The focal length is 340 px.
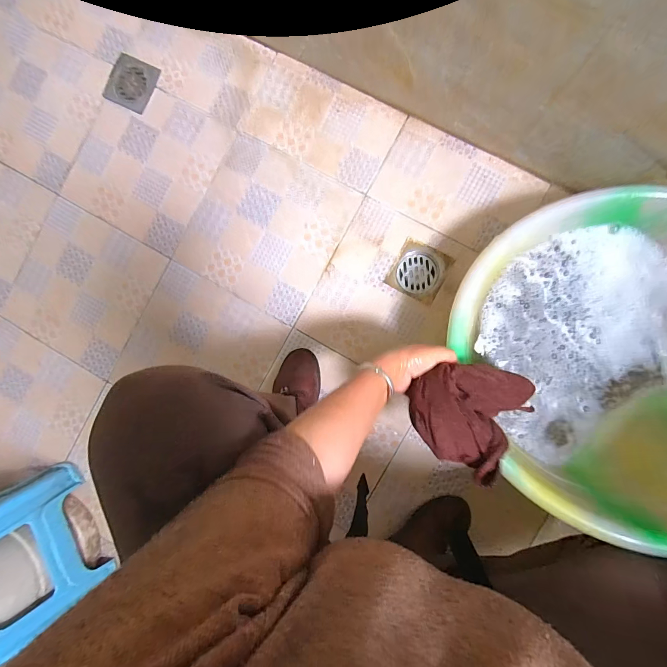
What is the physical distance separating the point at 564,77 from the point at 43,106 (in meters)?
1.030

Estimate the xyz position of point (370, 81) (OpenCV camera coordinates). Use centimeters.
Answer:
(6.9, -46.9, 62.4)

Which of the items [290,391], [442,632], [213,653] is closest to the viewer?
[213,653]

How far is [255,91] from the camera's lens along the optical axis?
2.278 ft

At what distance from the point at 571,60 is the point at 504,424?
1.624 ft

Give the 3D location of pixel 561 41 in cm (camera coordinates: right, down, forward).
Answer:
(26.5, -34.0, 39.1)

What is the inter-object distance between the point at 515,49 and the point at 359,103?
0.310 m

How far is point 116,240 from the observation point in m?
0.723

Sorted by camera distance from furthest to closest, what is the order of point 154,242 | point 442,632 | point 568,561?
1. point 154,242
2. point 568,561
3. point 442,632

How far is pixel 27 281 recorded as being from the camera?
755 millimetres

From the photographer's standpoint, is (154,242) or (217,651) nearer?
(217,651)

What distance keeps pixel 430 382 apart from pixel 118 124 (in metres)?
0.835

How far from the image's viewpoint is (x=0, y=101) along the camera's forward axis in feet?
2.540

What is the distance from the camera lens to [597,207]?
49.2cm

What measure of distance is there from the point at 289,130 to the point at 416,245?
353 millimetres

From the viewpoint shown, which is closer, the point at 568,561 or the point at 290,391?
the point at 568,561

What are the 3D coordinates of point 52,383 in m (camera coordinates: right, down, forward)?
(-0.622, 0.110, 0.743)

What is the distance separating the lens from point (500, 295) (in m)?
0.530

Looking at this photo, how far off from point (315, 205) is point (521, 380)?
19.20 inches

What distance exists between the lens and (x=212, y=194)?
706 mm

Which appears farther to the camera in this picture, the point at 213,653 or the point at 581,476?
the point at 581,476

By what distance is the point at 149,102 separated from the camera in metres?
0.722

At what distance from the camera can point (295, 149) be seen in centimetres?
68.5
